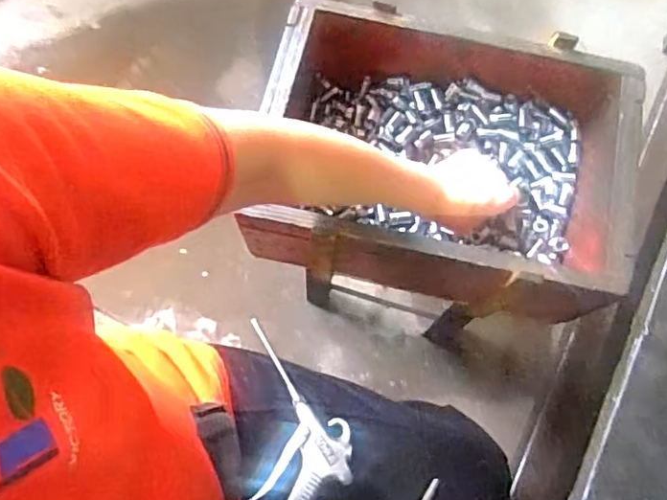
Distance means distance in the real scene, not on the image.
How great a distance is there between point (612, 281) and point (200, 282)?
728 mm

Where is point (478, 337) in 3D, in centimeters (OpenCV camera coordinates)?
(25.5, 15.3, 101.2)

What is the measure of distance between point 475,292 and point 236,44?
813mm

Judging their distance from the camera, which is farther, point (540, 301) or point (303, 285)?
point (303, 285)

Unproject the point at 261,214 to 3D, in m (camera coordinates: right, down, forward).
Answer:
(-0.063, -0.032, 0.504)

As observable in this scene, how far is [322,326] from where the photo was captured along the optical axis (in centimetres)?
102.6

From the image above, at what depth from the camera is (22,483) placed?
20.9 centimetres

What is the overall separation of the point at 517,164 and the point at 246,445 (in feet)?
1.35

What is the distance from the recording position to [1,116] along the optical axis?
21.0 centimetres

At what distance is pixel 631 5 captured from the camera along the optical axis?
112.7cm

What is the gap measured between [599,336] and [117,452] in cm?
79.6

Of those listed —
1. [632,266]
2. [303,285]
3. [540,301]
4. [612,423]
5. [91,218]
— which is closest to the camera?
[91,218]

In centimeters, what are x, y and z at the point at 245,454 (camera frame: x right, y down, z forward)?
(-7.8, 18.2, 51.6)

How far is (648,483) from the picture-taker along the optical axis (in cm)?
41.8

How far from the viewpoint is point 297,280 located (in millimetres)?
1042

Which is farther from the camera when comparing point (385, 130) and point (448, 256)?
point (385, 130)

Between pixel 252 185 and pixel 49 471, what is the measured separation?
9.15 inches

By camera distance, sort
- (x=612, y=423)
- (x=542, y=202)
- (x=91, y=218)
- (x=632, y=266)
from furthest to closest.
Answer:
(x=542, y=202) > (x=632, y=266) > (x=612, y=423) > (x=91, y=218)

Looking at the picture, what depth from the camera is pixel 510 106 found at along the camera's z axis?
0.64m

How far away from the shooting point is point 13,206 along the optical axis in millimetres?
203

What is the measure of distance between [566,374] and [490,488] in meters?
0.40

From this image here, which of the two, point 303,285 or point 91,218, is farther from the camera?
point 303,285

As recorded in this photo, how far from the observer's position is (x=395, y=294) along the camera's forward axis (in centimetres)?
101.4
